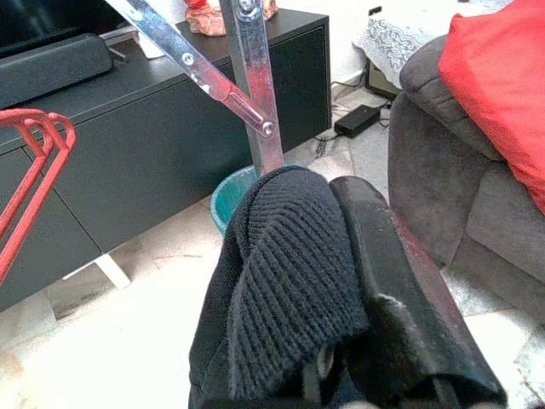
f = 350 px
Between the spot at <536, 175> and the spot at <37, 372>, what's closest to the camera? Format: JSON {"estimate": "spot at <536, 175>"}
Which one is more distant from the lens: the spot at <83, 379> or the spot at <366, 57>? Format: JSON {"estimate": "spot at <366, 57>"}
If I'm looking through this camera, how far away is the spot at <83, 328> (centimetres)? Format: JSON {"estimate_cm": 92.1}
